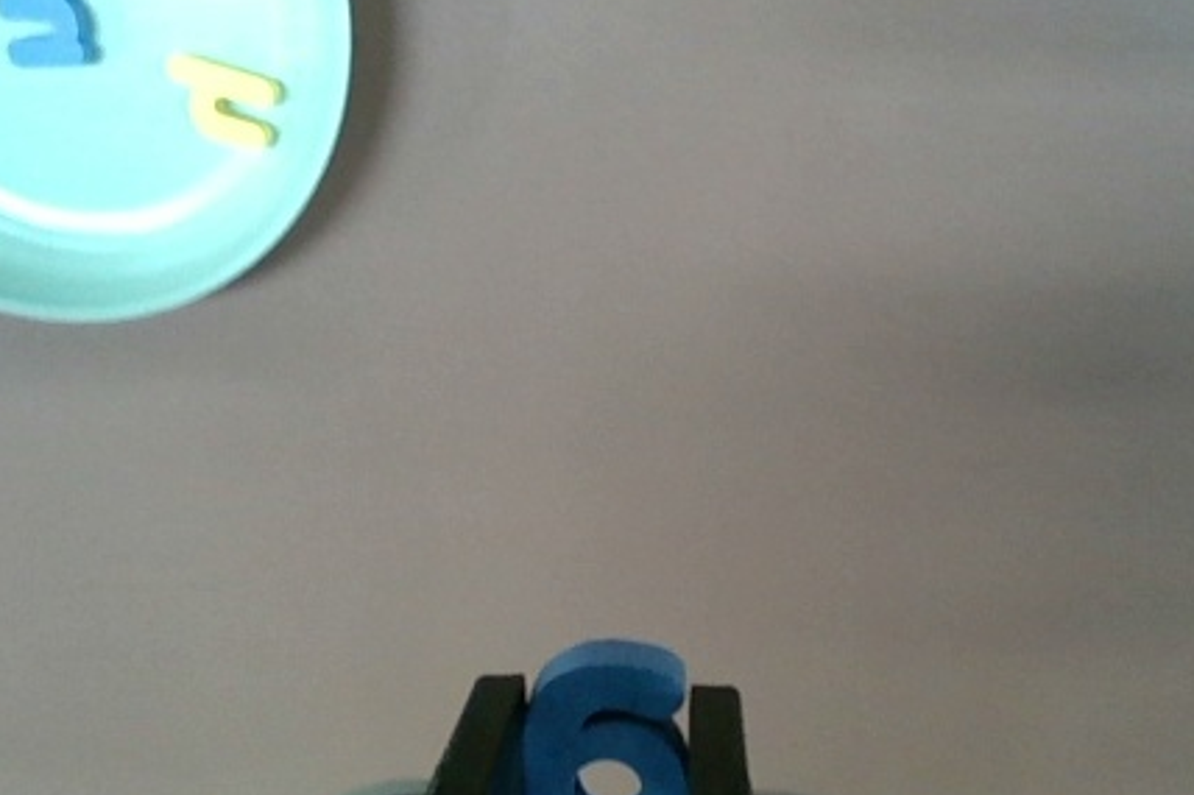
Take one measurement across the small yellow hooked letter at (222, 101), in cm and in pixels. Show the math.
Physical size ~ 2.3 cm
Edge pixels: (212, 137), (233, 68)
Size in the image = sqrt((233 - 212)**2 + (137 - 68)**2) = 72 px
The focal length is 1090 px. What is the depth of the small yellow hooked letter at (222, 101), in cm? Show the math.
Depth = focal length * physical size / size in the image = 1090 * 2.3 / 72 = 34.8 cm
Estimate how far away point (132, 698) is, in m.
0.452
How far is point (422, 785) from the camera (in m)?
0.134
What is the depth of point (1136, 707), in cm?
44.9
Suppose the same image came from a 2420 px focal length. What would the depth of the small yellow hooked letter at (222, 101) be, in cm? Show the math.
Depth = focal length * physical size / size in the image = 2420 * 2.3 / 72 = 77.3 cm
